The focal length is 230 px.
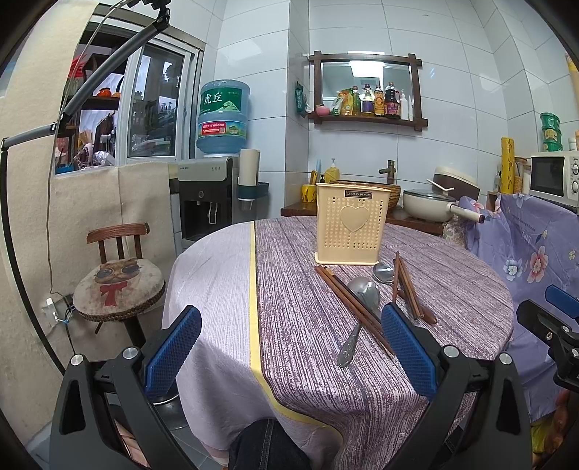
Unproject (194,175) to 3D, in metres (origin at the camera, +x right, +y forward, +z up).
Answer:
(-0.447, 0.965, 0.284)

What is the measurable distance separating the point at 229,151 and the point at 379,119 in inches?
35.48

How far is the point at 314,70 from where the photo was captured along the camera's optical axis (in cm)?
123.4

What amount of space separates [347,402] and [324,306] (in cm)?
15.4

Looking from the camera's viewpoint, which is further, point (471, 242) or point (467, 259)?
point (471, 242)

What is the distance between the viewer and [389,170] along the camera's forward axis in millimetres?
1194

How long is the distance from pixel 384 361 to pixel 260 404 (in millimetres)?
143

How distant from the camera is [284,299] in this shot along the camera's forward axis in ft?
1.027

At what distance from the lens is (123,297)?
44.2cm

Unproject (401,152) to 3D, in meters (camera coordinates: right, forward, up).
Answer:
(0.707, 1.224, 0.526)

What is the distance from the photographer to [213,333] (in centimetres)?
23.0

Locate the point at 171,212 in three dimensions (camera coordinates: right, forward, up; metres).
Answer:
(-0.608, 1.036, 0.117)

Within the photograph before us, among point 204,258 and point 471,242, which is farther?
point 471,242

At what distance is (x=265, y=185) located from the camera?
1.070 meters

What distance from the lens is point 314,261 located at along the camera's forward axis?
453 mm

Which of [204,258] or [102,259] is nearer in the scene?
[204,258]

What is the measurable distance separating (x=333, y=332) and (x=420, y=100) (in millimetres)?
1491

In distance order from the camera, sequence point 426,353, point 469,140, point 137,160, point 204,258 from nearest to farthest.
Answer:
point 426,353 < point 204,258 < point 137,160 < point 469,140

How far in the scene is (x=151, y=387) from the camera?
0.172 feet

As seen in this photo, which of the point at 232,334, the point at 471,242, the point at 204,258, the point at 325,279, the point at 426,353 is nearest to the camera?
the point at 426,353

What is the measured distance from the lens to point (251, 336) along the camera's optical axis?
23.3 centimetres

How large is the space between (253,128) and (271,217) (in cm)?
50.3

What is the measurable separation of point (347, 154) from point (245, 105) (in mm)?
718
